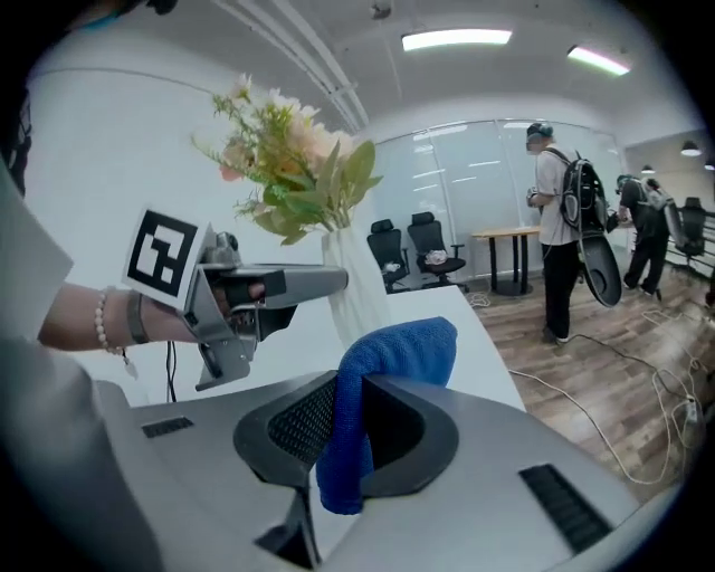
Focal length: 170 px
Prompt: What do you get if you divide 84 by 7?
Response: Dividing 84 by 7 gives 12.

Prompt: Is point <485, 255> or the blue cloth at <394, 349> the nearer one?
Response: the blue cloth at <394, 349>

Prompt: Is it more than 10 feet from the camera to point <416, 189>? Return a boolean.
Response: false

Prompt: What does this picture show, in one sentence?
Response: It shows a gripper holding a blue cloth beside a white vase of flowers on a white table, with people and office chairs in the room behind.

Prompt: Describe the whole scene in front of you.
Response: A blue cloth is held in the jaws of the gripper near a white table, where another hand-held gripper is at a white vase of pale flowers and green leaves. Behind the table is a room with a wooden floor, black office chairs and a small round-edged table. Two people wearing backpacks stand further back, and cables lie across the floor.

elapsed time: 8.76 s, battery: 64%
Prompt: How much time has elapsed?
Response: 8.76 s

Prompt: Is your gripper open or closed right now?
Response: Closed on a blue cloth

